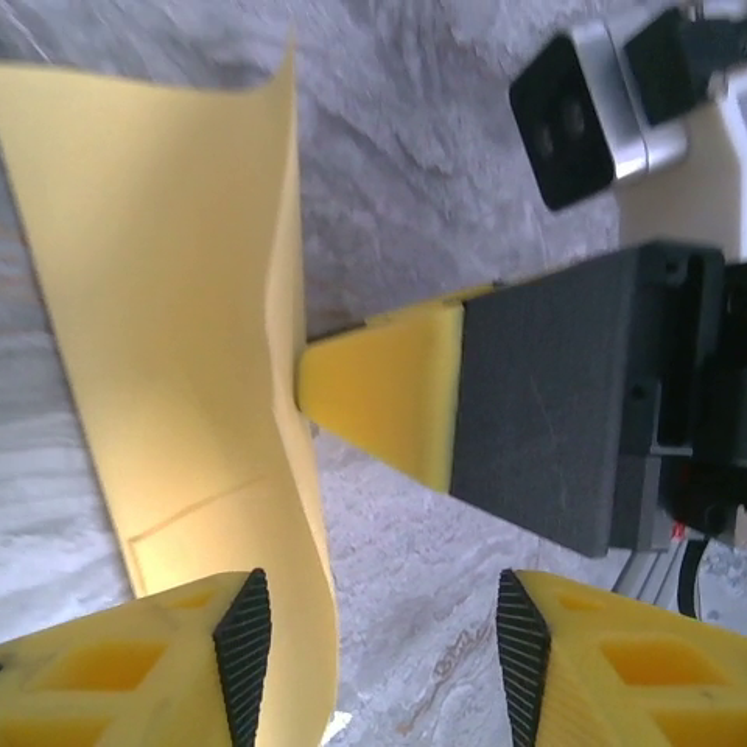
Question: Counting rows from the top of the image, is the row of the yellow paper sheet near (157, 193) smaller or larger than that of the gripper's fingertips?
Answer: smaller

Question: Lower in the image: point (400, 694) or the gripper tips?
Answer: point (400, 694)

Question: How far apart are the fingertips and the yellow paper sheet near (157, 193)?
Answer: roughly 10.4 centimetres

